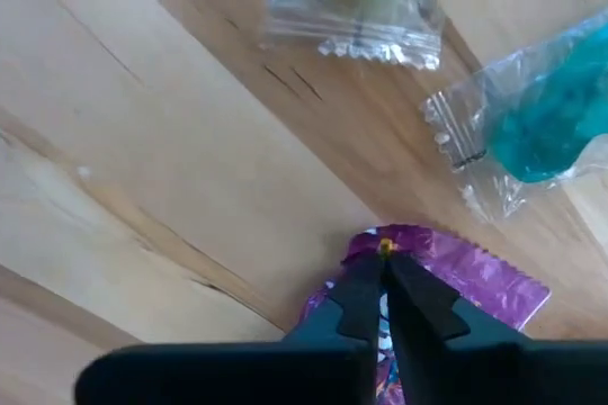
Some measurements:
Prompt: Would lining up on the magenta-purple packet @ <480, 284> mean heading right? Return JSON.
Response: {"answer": true}

